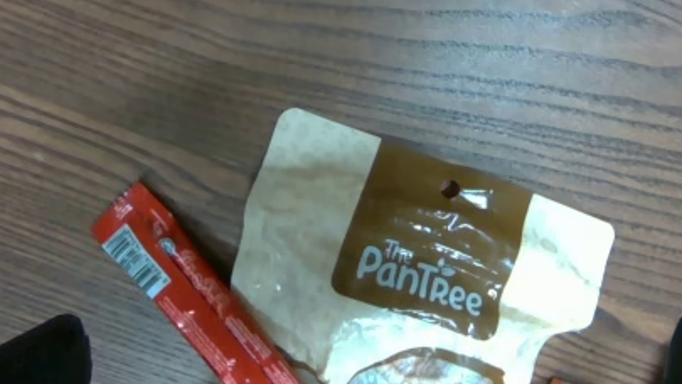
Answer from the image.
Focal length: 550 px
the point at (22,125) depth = 237mm
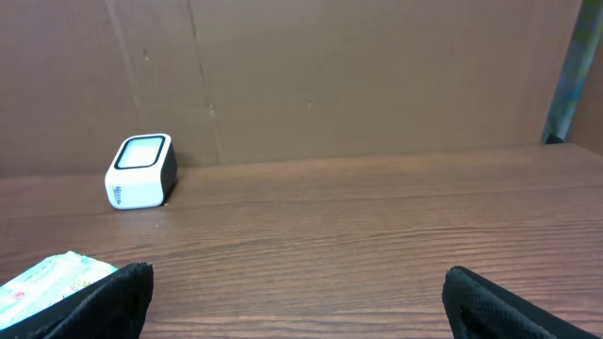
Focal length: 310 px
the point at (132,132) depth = 618mm
